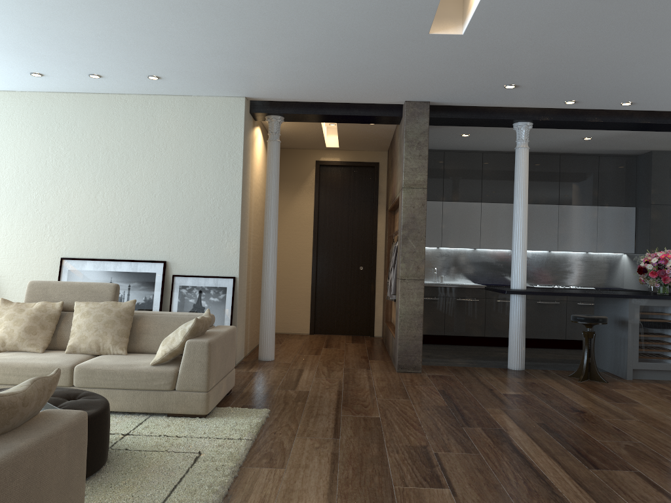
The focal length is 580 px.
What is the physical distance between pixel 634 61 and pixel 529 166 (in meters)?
4.11

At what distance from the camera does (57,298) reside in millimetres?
4972

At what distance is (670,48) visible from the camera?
467cm

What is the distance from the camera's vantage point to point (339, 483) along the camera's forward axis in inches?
124

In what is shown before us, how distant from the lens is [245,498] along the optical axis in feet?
9.53

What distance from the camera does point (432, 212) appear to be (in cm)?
908

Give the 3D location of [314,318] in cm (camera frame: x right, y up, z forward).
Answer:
(-34, -109, 943)

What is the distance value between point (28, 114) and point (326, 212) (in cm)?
450

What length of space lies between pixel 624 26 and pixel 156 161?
4732 mm

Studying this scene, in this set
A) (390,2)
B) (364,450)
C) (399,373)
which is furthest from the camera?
(399,373)

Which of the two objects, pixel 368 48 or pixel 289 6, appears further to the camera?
pixel 368 48

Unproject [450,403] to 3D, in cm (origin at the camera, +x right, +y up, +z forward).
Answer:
(99, -131, 501)

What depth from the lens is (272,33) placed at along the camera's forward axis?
15.2 feet

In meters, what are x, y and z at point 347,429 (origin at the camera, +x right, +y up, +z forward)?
(0.09, -1.27, 4.13)

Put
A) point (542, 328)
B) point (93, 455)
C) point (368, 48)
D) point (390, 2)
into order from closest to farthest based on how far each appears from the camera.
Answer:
point (93, 455), point (390, 2), point (368, 48), point (542, 328)

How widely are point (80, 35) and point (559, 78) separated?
4.30 meters

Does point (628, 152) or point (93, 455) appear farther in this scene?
point (628, 152)

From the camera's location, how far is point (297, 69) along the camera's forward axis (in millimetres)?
5499

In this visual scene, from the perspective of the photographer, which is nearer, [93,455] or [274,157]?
[93,455]

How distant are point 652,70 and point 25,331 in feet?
19.0

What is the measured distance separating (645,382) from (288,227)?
5450 millimetres

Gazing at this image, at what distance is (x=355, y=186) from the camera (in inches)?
372

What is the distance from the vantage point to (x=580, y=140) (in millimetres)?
8130
